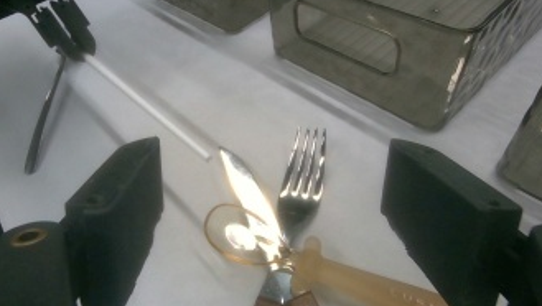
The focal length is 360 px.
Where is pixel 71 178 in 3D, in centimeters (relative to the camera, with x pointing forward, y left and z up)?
(24.5, 14.3, -1.8)

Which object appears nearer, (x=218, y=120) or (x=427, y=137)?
(x=427, y=137)

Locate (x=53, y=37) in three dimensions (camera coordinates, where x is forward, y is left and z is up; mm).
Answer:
(228, 149, 79)

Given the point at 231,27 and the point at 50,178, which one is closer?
the point at 50,178

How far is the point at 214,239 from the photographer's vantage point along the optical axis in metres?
0.206

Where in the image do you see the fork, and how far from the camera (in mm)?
(302,178), 225 mm

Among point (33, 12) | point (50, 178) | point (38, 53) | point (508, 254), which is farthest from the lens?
point (38, 53)

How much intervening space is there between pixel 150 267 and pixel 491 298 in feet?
0.553

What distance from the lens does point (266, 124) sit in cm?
26.1

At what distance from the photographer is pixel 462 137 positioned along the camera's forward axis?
0.776 ft

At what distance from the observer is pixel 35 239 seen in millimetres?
61

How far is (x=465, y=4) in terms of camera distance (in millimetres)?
326

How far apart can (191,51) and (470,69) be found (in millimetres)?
227

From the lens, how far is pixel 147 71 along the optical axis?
0.317 meters

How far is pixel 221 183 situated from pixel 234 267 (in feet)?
0.186

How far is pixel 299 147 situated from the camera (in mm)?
243

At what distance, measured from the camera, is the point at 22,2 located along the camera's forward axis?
21.0 cm

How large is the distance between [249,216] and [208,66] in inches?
6.25
